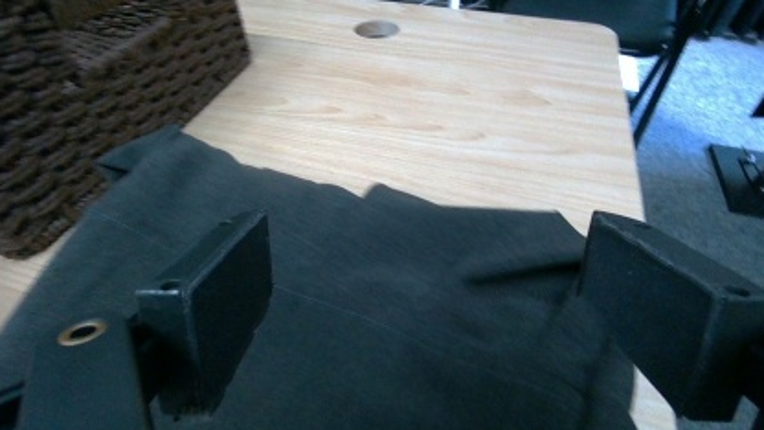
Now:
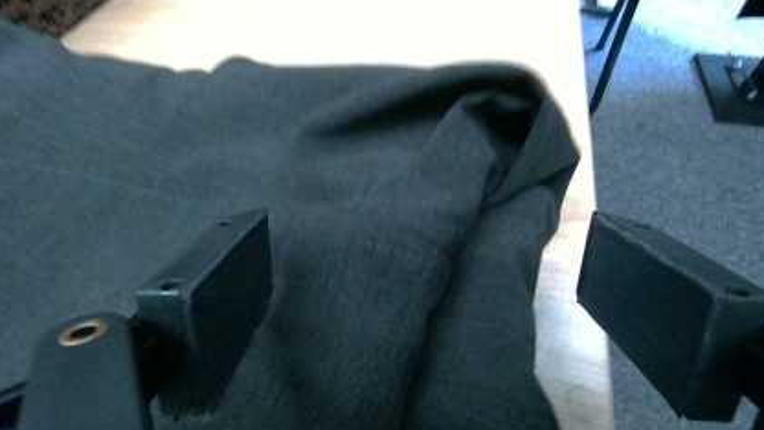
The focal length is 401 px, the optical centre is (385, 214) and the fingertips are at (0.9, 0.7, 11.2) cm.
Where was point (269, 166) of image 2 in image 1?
[421, 294]
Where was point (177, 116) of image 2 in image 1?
[338, 238]
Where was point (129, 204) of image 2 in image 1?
[305, 310]
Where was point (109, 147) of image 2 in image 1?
[289, 261]
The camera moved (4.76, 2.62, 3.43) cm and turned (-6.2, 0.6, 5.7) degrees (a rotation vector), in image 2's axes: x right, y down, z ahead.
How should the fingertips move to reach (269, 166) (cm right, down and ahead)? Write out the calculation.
Same point in image 1: (421, 294)
Lens distortion: small
Corrected for the turn = (421, 294) rotated by (6.2, -0.6, -5.7) degrees = (422, 246)
Shift in x = 422 - 269 = 153 px
Pixels from centre = 422 - 385 = 37 px
Depth = (focal length * move right - pixels from centre * move ahead) / shift = (401 * 4.76 - 37 * 3.43) / 153 = (1908.76 - 126.91) / 153 = 1781.85 / 153 = 11.6 cm
Right of the camera = (x - centre x) * depth / focal length = (269 - 385) * 11.6 / 401 = -3.4 cm
Down from the camera = (y - centre y) * depth / focal length = (166 - 214) * 11.6 / 401 = -1.4 cm
Offset = (right, down, depth) - fingertips = (-3.4, -1.4, 11.6) - (0.9, 0.7, 11.2) = (-4.3, -2.1, 0.4) cm
Between the fingers? no
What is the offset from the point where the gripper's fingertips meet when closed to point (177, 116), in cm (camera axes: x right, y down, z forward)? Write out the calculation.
Same point in image 1: (338, 238)
Lens distortion: small
Corrected for the turn = (338, 238) rotated by (6.2, -0.6, -5.7) degrees = (334, 199)
Shift in x = 334 - 177 = 157 px
Pixels from centre = 334 - 385 = -51 px
Depth = (focal length * move right - pixels from centre * move ahead) / shift = (401 * 4.76 - (-51) * 3.43) / 157 = (1908.76 - (-174.93)) / 157 = 2083.69 / 157 = 13.3 cm
Right of the camera = (x - centre x) * depth / focal length = (177 - 385) * 13.3 / 401 = -6.9 cm
Down from the camera = (y - centre y) * depth / focal length = (116 - 214) * 13.3 / 401 = -3.3 cm
Offset = (right, down, depth) - fingertips = (-6.9, -3.3, 13.3) - (0.9, 0.7, 11.2) = (-7.8, -4.0, 2.1) cm
Between the fingers? no
